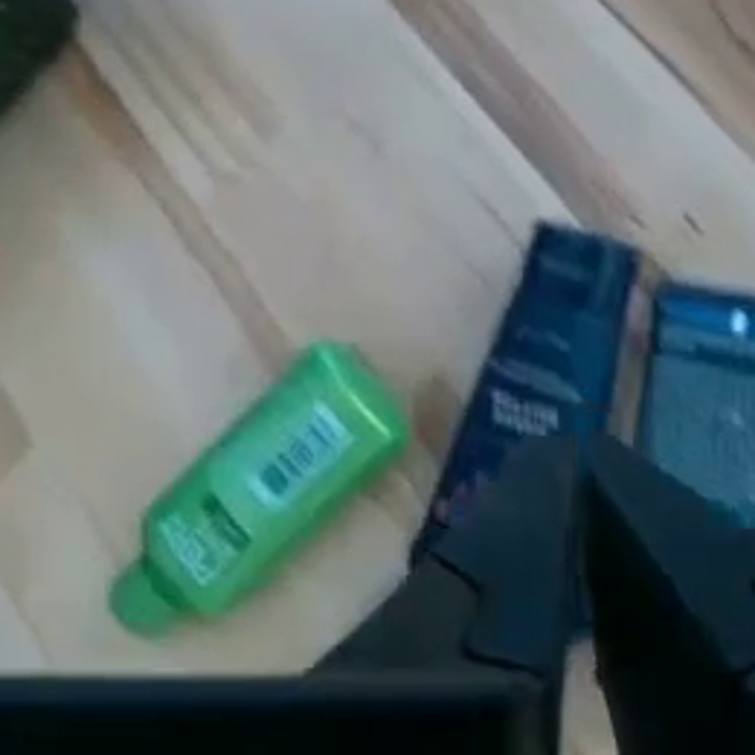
### Let me know the depth of the green bottle at [317, 437].
1. 0.516 m
2. 0.120 m
3. 0.249 m
4. 1.072 m
3.

### Can I get the width of the green bottle at [317, 437]?
1. 0.069 m
2. 0.037 m
3. 0.010 m
4. 0.020 m
2.

